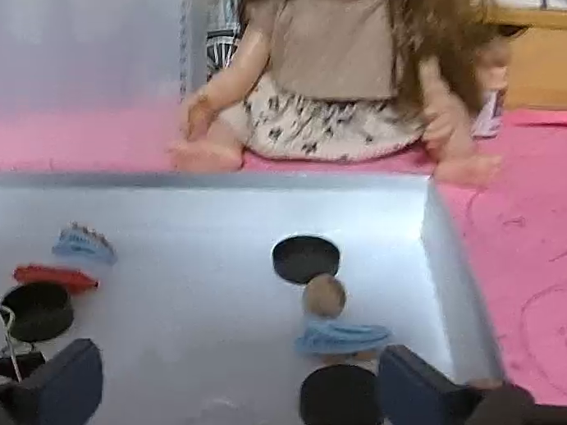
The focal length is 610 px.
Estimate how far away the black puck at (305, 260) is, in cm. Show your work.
Physical span ≈ 3.3 cm
Edge pixels: (272, 260), (340, 260)
Apparent span = 340 - 272 = 68 px
Distance = focal length · physical span / apparent span = 610 · 3.3 / 68 = 29.6 cm
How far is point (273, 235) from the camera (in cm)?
32.2
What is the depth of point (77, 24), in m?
0.424
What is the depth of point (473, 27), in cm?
38.7
